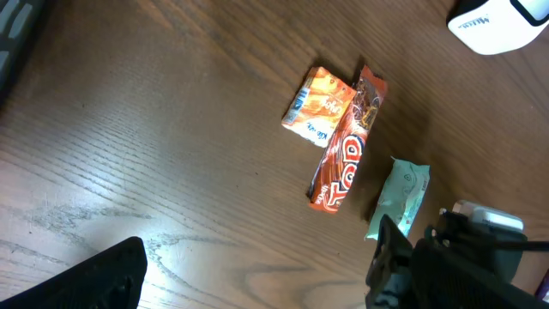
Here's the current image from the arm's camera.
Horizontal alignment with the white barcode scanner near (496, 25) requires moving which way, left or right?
To reach the white barcode scanner near (496, 25), the hand has to go right.

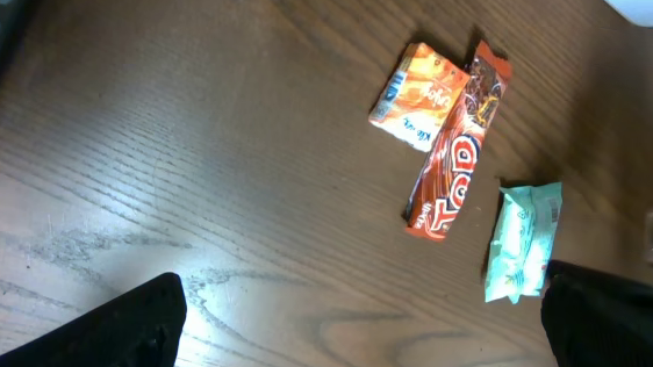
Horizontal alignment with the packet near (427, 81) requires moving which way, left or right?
To reach the packet near (427, 81), the hand has to go right.

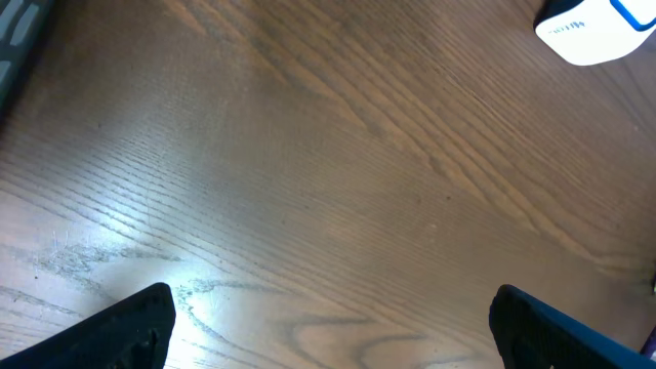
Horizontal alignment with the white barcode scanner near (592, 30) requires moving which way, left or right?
To reach the white barcode scanner near (592, 30), the hand has to go right.

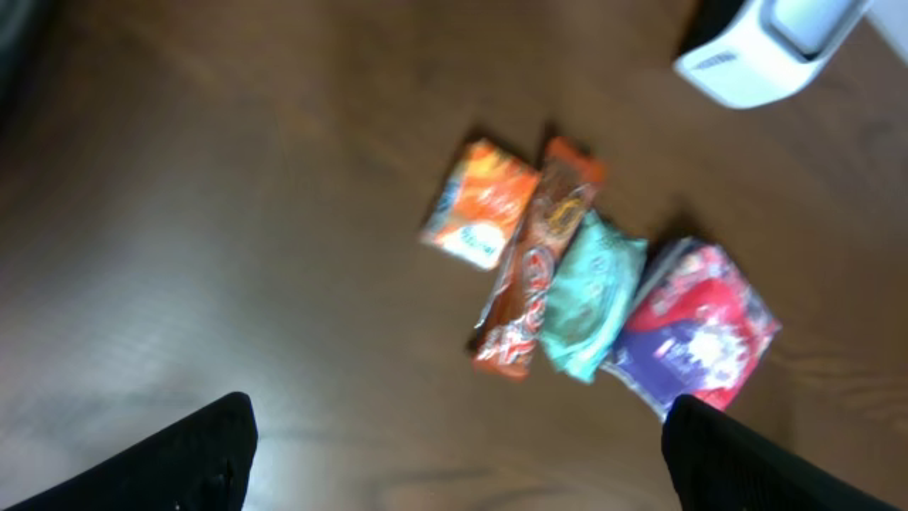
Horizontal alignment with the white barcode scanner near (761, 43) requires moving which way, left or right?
To reach the white barcode scanner near (761, 43), the hand has to go right.

